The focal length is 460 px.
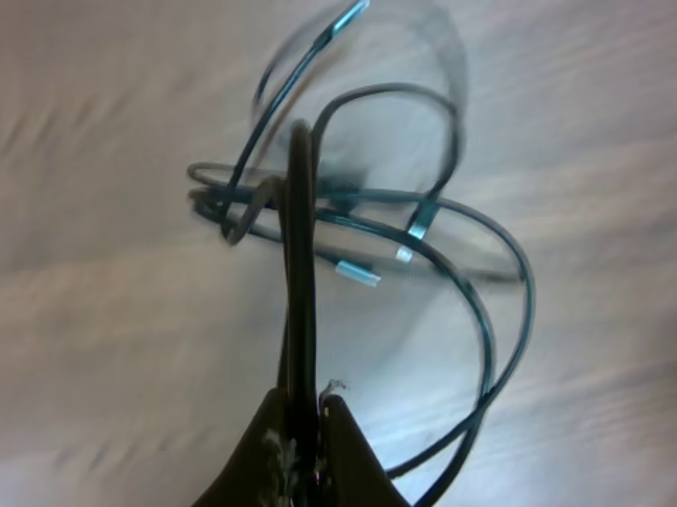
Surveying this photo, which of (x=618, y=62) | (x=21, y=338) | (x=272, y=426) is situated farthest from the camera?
(x=21, y=338)

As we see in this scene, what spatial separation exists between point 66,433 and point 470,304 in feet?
1.191

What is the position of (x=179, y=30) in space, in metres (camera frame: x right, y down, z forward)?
(-0.119, -0.167, 0.335)

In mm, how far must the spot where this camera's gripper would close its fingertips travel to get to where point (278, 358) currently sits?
283

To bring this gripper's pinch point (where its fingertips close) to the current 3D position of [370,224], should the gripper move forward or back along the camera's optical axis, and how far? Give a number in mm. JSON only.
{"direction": "forward", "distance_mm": 257}

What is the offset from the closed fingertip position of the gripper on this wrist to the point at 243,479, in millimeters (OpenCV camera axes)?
(-6, -4, -36)

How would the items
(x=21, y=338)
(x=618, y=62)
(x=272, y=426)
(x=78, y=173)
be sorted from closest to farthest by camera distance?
(x=272, y=426)
(x=618, y=62)
(x=78, y=173)
(x=21, y=338)

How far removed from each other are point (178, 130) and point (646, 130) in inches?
13.49

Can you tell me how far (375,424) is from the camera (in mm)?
378

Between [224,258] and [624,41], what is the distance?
1.075ft

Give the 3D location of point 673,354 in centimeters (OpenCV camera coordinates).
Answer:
(25.5, 7.7, 36.0)

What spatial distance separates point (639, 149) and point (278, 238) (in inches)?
10.65

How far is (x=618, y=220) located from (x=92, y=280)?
1.352ft

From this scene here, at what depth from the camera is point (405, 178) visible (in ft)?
1.136

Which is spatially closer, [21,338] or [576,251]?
[576,251]

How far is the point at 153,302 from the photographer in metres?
0.368

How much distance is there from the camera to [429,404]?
37.3 centimetres

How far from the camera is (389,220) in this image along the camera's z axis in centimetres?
35.1

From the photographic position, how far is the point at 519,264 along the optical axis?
353mm

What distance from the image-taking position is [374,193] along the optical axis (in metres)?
0.349

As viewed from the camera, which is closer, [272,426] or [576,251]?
[272,426]

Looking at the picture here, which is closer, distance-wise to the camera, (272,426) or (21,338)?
(272,426)

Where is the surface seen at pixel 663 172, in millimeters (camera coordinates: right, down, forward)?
(233, -58, 340)

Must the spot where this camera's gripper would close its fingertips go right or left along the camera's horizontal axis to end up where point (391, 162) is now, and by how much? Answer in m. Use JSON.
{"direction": "right", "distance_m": 0.045}

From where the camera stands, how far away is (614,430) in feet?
1.218

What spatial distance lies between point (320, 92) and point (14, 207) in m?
0.266

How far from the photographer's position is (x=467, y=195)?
347 millimetres
